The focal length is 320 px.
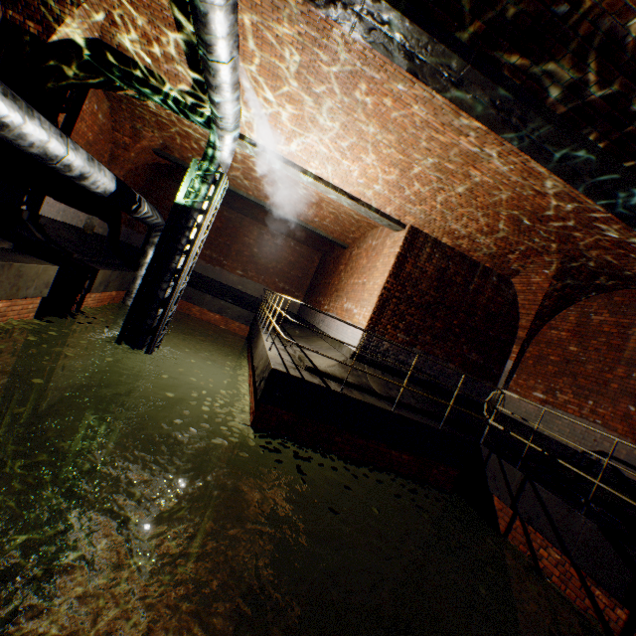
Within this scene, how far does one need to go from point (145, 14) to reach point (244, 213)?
1138cm

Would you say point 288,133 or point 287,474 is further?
point 288,133

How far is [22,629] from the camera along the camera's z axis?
493cm

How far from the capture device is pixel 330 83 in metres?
5.17

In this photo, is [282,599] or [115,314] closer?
[282,599]

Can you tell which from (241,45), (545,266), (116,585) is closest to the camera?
(241,45)

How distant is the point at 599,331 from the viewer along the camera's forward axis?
7953mm

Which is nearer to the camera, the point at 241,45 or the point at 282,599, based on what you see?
the point at 241,45

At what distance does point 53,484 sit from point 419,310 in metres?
10.2

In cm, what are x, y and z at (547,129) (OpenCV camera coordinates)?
(268, -221, 372)

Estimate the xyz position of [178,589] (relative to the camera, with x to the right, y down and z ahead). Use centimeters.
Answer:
(-256, 498, 583)

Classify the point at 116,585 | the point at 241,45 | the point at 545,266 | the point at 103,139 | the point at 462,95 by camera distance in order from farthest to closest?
the point at 103,139 → the point at 545,266 → the point at 116,585 → the point at 241,45 → the point at 462,95

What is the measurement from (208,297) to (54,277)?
8.37m

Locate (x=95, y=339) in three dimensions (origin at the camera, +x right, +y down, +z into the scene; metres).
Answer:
(-7.31, 0.70, 10.46)

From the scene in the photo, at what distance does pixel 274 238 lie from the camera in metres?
17.6

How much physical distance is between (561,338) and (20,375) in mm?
13442

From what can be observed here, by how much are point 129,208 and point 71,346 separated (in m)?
4.28

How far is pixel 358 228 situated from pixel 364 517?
9165mm

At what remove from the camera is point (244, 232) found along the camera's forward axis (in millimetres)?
17234

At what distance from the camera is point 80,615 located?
532 cm

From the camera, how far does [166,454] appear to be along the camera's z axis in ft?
33.7

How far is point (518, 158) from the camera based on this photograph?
185 inches

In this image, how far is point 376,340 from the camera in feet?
28.9
